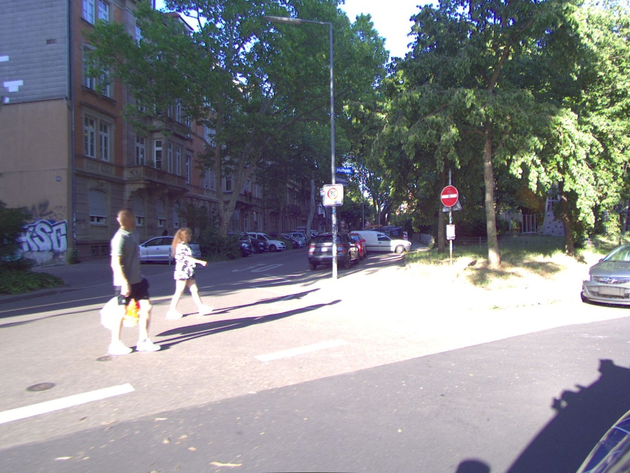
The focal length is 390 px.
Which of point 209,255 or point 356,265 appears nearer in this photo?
point 356,265

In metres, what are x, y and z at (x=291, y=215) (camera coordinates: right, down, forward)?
(-3.89, -3.35, 64.50)

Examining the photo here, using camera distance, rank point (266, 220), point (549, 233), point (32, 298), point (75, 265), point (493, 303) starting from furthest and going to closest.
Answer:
point (266, 220) > point (549, 233) > point (75, 265) > point (32, 298) > point (493, 303)

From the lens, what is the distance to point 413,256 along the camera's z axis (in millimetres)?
16947

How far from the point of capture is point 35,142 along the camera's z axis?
66.4 ft

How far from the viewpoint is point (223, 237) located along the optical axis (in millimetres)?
23141

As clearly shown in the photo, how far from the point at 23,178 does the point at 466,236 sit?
26453 mm

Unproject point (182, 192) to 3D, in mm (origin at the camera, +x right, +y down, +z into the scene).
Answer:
(-9723, -3081, 28519)

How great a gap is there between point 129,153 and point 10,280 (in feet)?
52.7

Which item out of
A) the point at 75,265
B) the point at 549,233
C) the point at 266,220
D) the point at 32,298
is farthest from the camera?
the point at 266,220

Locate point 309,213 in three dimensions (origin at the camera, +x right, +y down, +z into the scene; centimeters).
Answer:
(-69, -274, 4931)

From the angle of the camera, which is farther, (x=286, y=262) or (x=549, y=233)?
(x=549, y=233)

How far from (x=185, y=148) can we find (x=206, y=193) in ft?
22.0

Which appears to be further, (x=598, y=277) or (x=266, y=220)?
(x=266, y=220)

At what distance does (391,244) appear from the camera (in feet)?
85.7

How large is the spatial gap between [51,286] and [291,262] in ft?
35.8

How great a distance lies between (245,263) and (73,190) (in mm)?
9686

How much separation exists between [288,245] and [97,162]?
17.9 m

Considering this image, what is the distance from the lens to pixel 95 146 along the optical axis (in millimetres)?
21987

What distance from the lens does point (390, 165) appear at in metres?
17.6

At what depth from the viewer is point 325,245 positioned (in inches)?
627

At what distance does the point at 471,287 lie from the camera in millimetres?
10862

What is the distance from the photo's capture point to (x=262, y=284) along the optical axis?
478 inches
